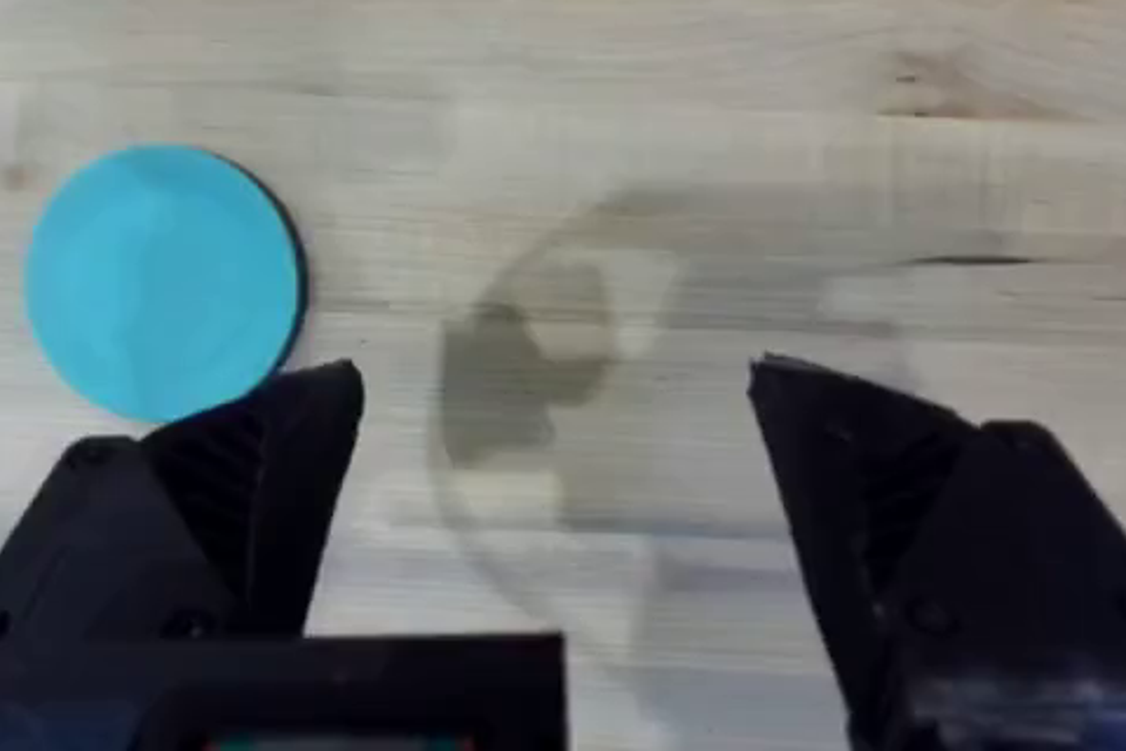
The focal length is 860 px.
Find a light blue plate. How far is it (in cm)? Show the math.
Position in the image: (167, 266)
Opposite edges: (34, 325), (292, 232)
Apparent size = √((292 − 34)² + (325 − 232)²) = 274 px
Actual size ≈ 11.7 cm
Distance from the camera = focal length × actual size / apparent size = 860 × 11.7 / 274 = 36.7 cm
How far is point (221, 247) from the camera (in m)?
0.357
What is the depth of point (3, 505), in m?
0.371
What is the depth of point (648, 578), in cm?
36.5
